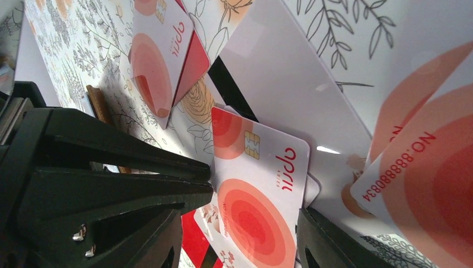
1. Which direction and how far sideways to align the fingertips with the leaf-print cloth at (82,28) (cm)?
Left: 16.0 cm
2. I want to know how far the leaf-print cloth at (82,28) is from the camera. (in cm)
23.4 cm
